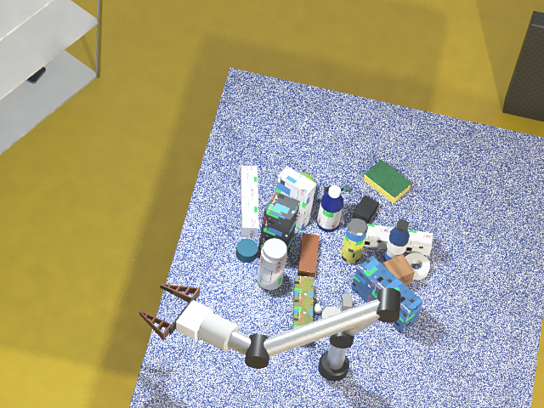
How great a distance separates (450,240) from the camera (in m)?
4.473

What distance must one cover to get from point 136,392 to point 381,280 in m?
0.670

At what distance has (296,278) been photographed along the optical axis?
4.308 meters

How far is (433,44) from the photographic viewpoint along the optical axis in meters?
5.768

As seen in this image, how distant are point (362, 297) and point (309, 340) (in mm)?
431

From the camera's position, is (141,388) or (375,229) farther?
(375,229)

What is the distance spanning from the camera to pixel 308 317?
4.243 metres

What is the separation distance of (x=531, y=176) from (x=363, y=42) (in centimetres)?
127.5

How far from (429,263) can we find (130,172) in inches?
50.41

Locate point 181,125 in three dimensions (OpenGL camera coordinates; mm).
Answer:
(-290, 251, -5456)

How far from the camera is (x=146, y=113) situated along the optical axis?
17.947 ft

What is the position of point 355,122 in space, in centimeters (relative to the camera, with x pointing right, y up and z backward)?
(23.0, 22.3, -467.7)

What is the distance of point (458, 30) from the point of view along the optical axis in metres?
5.819

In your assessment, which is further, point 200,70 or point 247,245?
point 200,70

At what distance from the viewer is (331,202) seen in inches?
171.67

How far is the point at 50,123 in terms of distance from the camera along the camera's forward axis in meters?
5.407

